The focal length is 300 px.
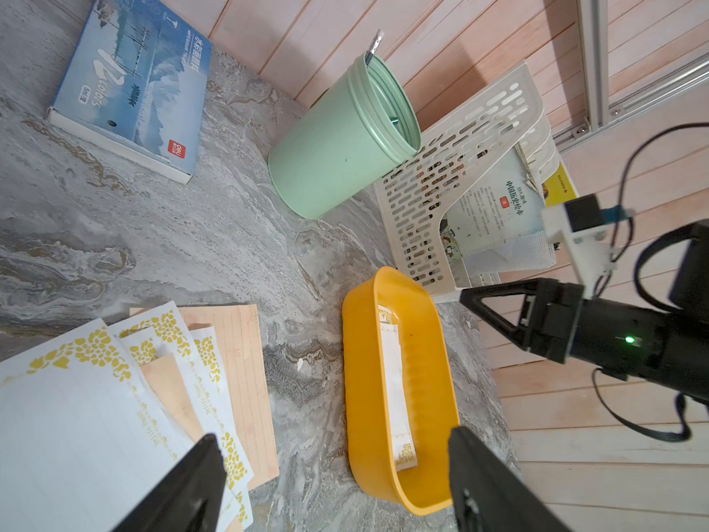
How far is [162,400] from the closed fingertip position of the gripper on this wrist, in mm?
161

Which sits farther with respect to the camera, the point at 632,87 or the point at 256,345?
the point at 632,87

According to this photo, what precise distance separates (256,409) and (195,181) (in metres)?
0.20

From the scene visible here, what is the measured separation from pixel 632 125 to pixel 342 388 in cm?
79.2

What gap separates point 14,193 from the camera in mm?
174

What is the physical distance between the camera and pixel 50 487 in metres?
0.14

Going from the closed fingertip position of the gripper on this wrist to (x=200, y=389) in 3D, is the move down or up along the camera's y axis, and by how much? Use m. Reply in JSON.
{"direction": "down", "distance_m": 0.034}

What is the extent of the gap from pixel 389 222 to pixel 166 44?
14.84 inches

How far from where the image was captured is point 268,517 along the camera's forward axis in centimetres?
22.7

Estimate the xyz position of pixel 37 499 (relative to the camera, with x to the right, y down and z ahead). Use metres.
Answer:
(-0.163, 0.112, 0.140)

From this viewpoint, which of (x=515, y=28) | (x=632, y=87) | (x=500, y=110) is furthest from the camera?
(x=632, y=87)

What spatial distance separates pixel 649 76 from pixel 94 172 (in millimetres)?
910

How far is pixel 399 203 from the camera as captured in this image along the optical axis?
0.53 m

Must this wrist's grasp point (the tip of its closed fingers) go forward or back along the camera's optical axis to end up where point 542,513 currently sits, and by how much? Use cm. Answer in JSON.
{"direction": "back", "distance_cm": 3.2}

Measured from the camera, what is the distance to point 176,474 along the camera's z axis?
0.233ft

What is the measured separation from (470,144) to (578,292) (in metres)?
0.28

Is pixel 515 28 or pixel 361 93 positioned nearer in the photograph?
pixel 361 93

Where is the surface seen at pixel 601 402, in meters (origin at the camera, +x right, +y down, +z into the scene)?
(0.496, 0.258, 0.626)

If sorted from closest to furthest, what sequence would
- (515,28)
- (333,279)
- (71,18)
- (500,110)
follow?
(71,18), (333,279), (500,110), (515,28)

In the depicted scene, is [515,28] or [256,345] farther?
[515,28]

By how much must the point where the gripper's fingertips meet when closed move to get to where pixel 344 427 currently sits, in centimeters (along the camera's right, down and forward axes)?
(-0.5, 10.9, 22.2)

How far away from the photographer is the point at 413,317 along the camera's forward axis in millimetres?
447

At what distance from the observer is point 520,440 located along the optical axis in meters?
0.70

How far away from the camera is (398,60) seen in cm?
48.1

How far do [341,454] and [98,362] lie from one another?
9.10 inches

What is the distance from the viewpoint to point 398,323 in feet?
1.47

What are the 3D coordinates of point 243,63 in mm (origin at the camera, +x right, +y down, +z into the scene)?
(-155, -263, 410)
